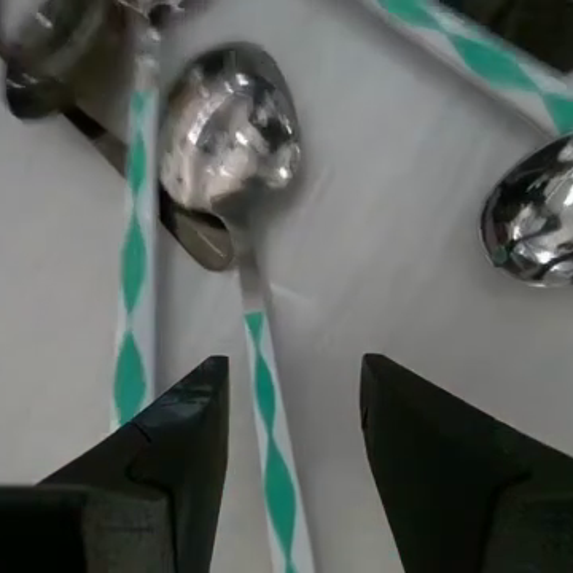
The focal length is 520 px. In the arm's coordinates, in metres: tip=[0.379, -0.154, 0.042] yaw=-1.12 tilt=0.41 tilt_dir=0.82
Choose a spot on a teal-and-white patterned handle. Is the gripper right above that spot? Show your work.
Teal-and-white patterned handle: at (268, 430)
Going straight down, the gripper lands at: (300, 356)
Offset right in the picture ≈ -0.010 m
Offset up in the picture ≈ -0.024 m
Picture right, in the arm's axes = (cos(yaw), sin(yaw)) = (cos(-1.12), sin(-1.12)) = (0.436, -0.900)
Picture up, in the arm's axes = (-sin(yaw), cos(yaw)) = (0.900, 0.436)
Move = offset right × picture right + offset up × picture up = -0.010 × (0.436, -0.900) + (-0.024) × (0.900, 0.436) = (-0.026, -0.001) m
New position = tip + move = (0.379, -0.154) + (-0.026, -0.001) = (0.353, -0.155) m
Length of the move = √((-0.026)² + (-0.001)²) = 0.026 m
Lined up (within 0.02 m)? 0.026 ≥ 0.02, so no
